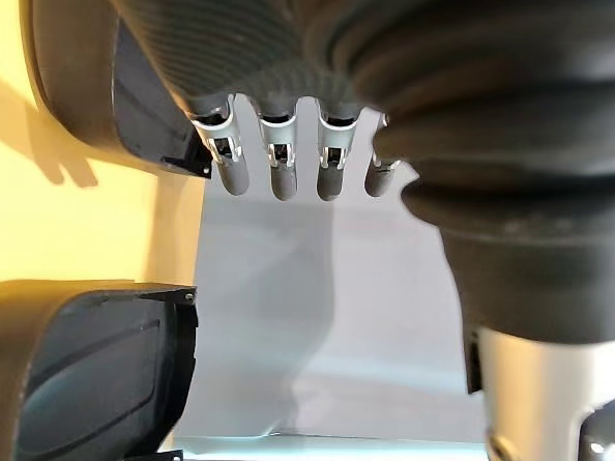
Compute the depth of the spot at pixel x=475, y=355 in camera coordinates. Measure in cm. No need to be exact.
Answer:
6 cm
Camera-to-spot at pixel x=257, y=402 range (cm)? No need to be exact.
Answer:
73 cm
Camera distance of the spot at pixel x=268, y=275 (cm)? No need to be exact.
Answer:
78 cm
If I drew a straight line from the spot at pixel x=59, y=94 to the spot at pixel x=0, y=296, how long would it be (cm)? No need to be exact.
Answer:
10 cm
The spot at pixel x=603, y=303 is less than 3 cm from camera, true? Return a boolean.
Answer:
False
